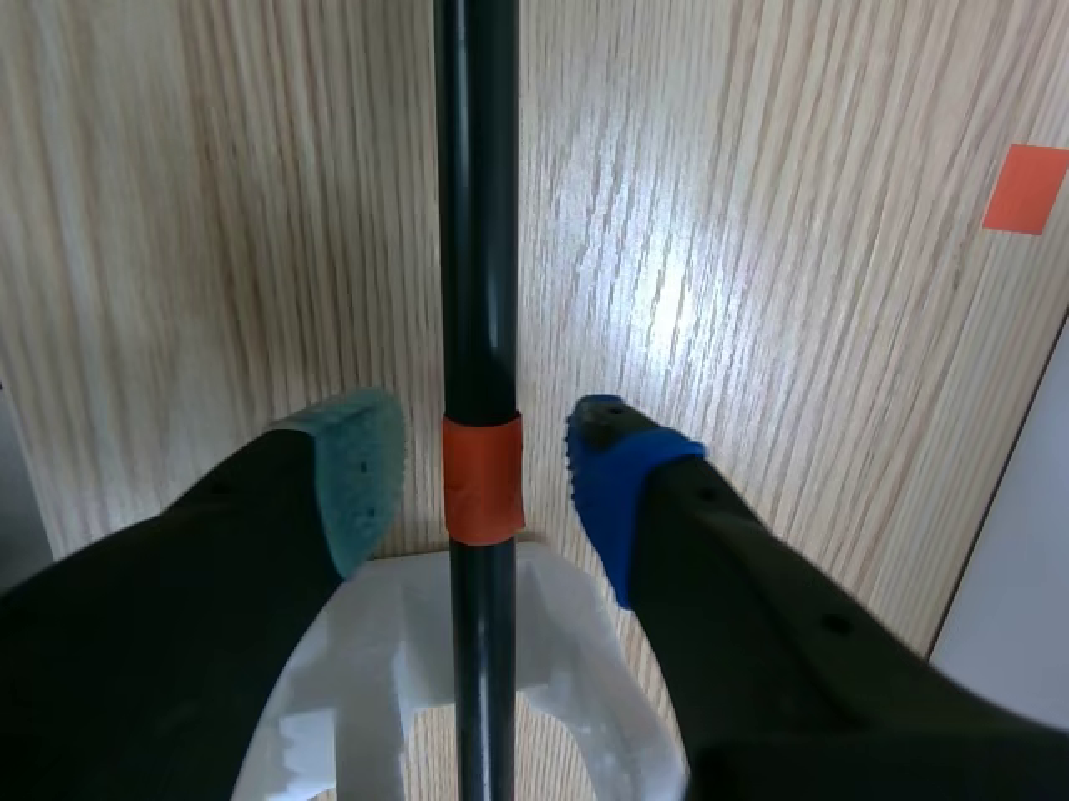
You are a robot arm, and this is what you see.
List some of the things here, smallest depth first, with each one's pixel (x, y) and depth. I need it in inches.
1. black rod: [476, 40], 3.0 in
2. orange tape square: [483, 499], 3.7 in
3. white plastic holder: [339, 715], 4.4 in
4. orange tape square: [1026, 189], 5.8 in

